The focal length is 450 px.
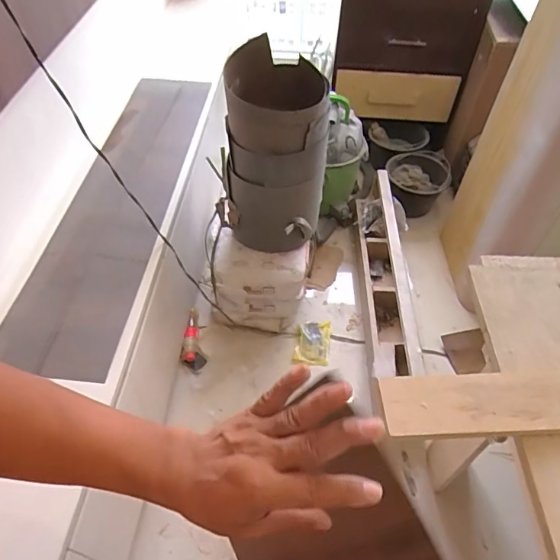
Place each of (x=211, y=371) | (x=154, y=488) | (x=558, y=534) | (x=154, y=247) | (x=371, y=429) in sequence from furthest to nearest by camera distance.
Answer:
1. (x=211, y=371)
2. (x=154, y=247)
3. (x=558, y=534)
4. (x=154, y=488)
5. (x=371, y=429)

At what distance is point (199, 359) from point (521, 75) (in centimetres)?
128.7

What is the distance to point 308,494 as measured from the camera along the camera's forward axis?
0.300 m

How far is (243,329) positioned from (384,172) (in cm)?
77.6

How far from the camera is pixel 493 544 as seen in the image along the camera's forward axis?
1153 mm

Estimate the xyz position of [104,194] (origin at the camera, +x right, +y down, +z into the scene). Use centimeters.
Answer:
(-42.4, -20.5, 109.1)

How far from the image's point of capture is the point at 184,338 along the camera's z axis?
1482 mm

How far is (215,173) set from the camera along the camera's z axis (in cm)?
145.1

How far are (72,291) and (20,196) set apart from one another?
0.275m

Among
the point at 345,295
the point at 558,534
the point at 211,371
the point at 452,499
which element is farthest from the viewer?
the point at 345,295

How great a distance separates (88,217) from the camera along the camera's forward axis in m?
1.113

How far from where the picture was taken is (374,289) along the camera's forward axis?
1.567 meters

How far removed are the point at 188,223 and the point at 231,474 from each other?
1.299 m

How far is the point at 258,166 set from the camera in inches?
47.00

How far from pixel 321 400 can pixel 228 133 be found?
997 millimetres

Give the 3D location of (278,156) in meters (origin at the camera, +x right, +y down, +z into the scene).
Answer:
(-0.005, -0.314, 1.159)

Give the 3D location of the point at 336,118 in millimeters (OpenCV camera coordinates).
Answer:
(199, -572, 1616)

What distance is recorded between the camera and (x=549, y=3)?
1172mm

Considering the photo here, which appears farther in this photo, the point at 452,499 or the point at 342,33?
the point at 342,33

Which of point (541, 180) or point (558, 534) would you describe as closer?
point (558, 534)

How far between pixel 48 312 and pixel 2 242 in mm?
261

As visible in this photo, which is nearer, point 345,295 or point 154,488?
point 154,488

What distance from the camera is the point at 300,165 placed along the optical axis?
45.92 inches
